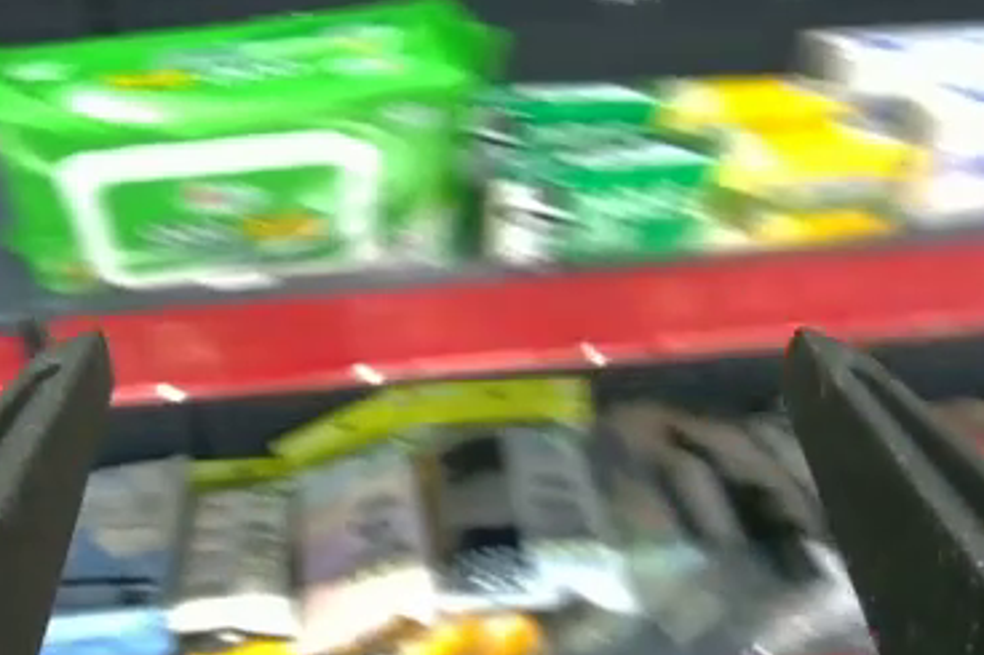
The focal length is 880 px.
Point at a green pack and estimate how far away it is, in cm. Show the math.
Location: (220, 153)
Opposite edges: (206, 27), (233, 283)
Span in pixels = sqrt((233 - 206)**2 + (283 - 27)**2) = 257 px
True span ~ 10.6 cm
Depth = focal length * true span / span in pixels = 880 * 10.6 / 257 = 36.3 cm
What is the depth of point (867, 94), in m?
0.437
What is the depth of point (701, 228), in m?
0.414
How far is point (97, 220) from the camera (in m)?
0.351
